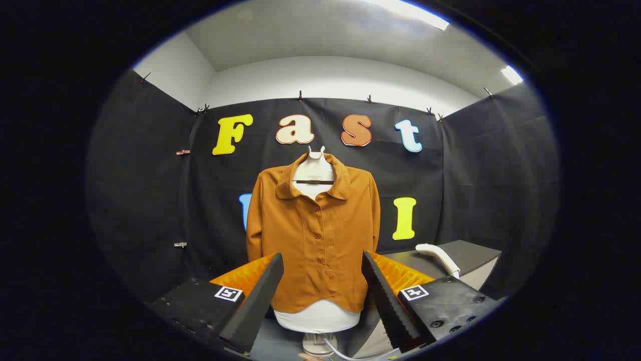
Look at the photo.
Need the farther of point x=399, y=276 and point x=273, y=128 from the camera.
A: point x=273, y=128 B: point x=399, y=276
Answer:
A
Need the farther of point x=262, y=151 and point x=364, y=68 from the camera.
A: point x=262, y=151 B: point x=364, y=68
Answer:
B
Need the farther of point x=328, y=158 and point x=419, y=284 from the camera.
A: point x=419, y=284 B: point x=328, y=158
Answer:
B
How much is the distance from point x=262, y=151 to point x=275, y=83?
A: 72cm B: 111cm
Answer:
A
